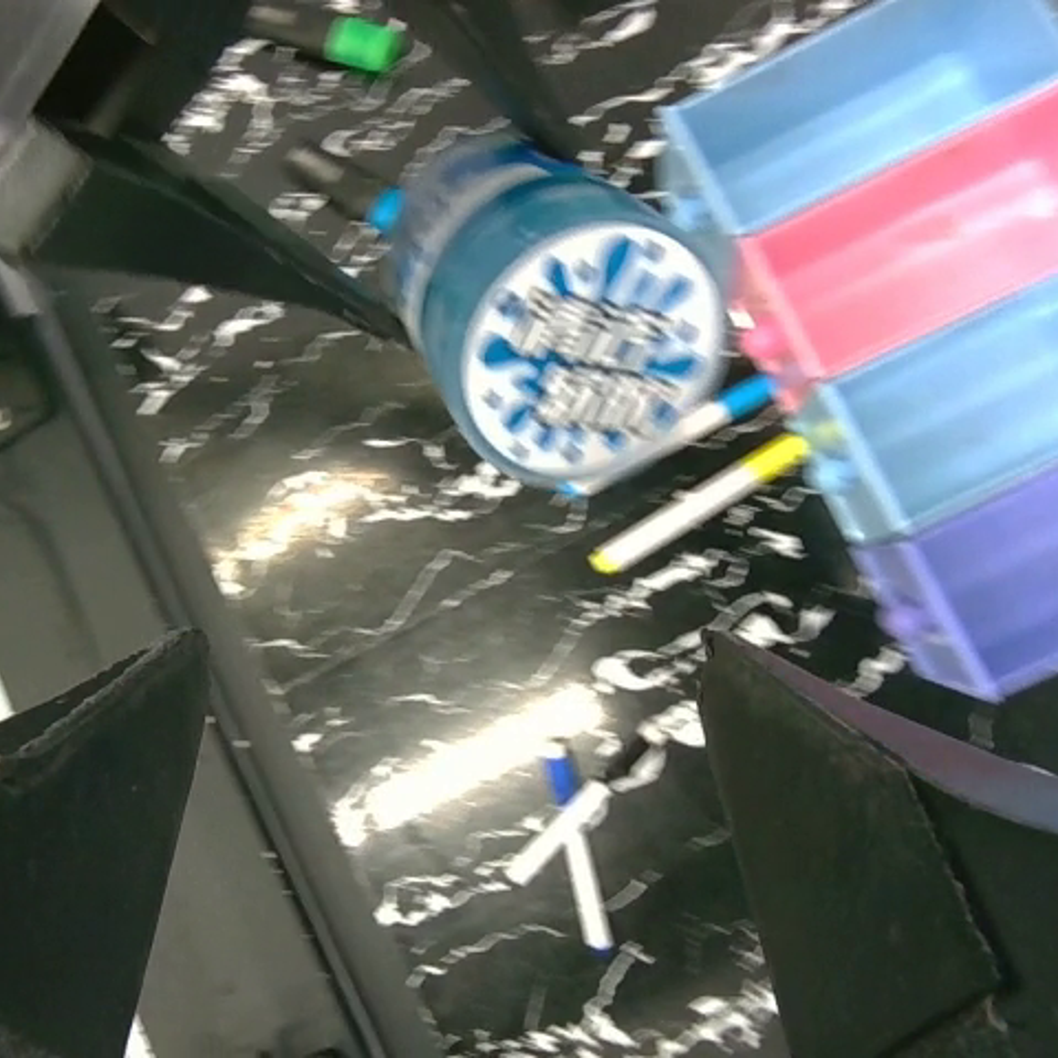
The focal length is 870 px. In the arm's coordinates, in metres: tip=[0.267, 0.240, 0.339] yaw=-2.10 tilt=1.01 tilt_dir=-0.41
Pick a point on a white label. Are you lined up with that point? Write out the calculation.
White label: at (594, 342)
Spot straight below the gripper: (570, 648)
Offset right in the image ≈ 0.025 m
Offset up in the image ≈ 0.066 m
Image right, in the arm's axes = (cos(yaw), sin(yaw)) = (cos(-2.10), sin(-2.10)) = (-0.505, -0.863)
Image up, in the arm's axes = (-sin(yaw), cos(yaw)) = (0.863, -0.505)
Move = offset right × image right + offset up × image up = 0.025 × (-0.505, -0.863) + 0.066 × (0.863, -0.505) = (0.044, -0.055) m
Goal = tip + move = (0.267, 0.240) + (0.044, -0.055) = (0.311, 0.185) m
Distance to move = √(0.044² + (-0.055)²) = 0.070 m
Lined up (within 0.02 m)? 0.070 ≥ 0.02, so no
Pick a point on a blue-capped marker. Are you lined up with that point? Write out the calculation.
Blue-capped marker: at (750, 395)
Spot straight below the gripper: (570, 648)
Offset right in the image ≈ 0.099 m
Offset up in the image ≈ 0.131 m
Image right, in the arm's axes = (cos(yaw), sin(yaw)) = (cos(-2.10), sin(-2.10)) = (-0.505, -0.863)
Image up, in the arm's axes = (-sin(yaw), cos(yaw)) = (0.863, -0.505)
Move = offset right × image right + offset up × image up = 0.099 × (-0.505, -0.863) + 0.131 × (0.863, -0.505) = (0.063, -0.152) m
Goal = tip + move = (0.267, 0.240) + (0.063, -0.152) = (0.330, 0.088) m
Distance to move = √(0.063² + (-0.152)²) = 0.165 m
Lined up (within 0.02 m)? 0.165 ≥ 0.02, so no
